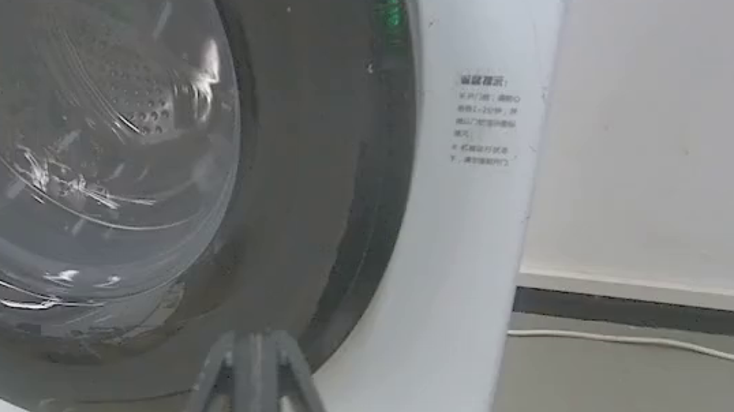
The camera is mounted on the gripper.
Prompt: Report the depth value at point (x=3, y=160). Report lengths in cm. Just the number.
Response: 47.4

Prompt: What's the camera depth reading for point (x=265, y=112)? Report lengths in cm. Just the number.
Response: 35.1

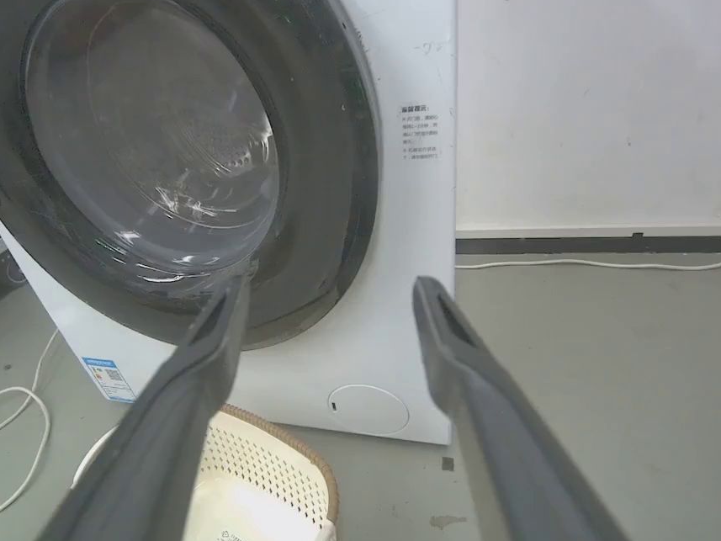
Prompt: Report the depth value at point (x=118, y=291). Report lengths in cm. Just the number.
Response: 49.1

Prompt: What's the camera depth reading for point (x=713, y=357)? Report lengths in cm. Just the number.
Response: 71.5

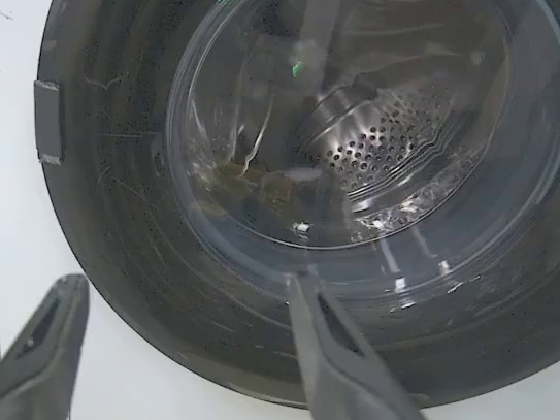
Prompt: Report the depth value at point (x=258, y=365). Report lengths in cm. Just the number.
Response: 46.0

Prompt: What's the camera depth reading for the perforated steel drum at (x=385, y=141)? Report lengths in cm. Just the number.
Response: 46.1

